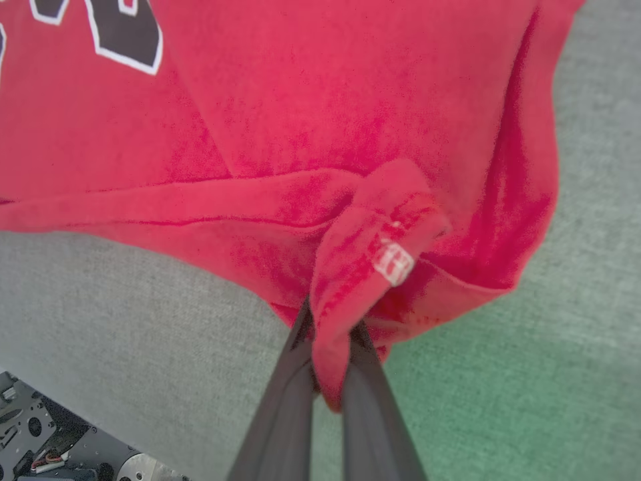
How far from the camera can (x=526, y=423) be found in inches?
3.63

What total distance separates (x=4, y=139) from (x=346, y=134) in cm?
14.8

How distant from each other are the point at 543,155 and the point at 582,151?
0.012 meters

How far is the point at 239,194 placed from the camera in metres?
0.106

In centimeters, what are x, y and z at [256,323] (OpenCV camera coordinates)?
(-2.2, 2.9, 11.6)

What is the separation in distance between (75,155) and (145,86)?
41mm

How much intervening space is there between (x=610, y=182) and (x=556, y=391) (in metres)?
0.059

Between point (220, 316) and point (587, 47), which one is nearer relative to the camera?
point (587, 47)

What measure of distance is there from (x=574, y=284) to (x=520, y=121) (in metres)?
0.047

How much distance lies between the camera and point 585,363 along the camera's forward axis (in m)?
0.088

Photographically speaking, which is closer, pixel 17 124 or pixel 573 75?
pixel 573 75

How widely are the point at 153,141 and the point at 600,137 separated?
0.455ft

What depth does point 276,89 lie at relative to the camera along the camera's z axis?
0.103m

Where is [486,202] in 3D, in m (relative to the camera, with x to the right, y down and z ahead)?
(0.047, -0.010, 0.092)

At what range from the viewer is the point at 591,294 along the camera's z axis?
88 millimetres

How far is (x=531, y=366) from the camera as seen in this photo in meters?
0.093

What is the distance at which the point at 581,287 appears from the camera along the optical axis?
8.9 centimetres

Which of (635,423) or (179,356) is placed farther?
(179,356)

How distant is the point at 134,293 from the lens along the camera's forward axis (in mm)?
129

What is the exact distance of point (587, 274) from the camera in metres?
0.088

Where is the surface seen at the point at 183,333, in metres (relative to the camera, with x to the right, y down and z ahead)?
(-0.052, 0.035, 0.125)
